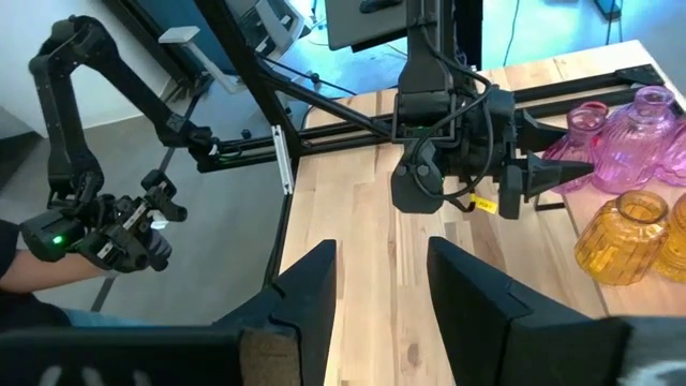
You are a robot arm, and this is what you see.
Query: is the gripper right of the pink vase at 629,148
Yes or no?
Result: no
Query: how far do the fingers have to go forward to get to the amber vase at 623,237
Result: 18.6cm
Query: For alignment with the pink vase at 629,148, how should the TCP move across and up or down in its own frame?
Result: right 29.7cm and down 3.1cm
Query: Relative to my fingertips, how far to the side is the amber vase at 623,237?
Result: right 23.8cm
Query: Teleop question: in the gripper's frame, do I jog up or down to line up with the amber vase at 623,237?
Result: down
